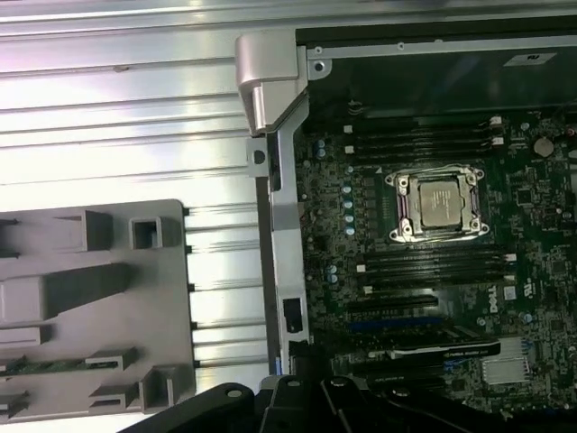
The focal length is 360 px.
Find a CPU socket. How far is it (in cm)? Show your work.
Pixel: (437, 198)
Edge pixels: (398, 207), (478, 200)
Apparent size = sqrt((478 - 398)^2 + (207 - 200)^2) = 80 px
Physical size ≈ 8.2 cm
Depth = focal length * physical size / apparent size = 360 * 8.2 / 80 = 36.9 cm
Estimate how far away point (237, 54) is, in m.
0.218
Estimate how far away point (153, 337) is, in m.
0.363
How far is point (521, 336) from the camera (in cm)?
35.7
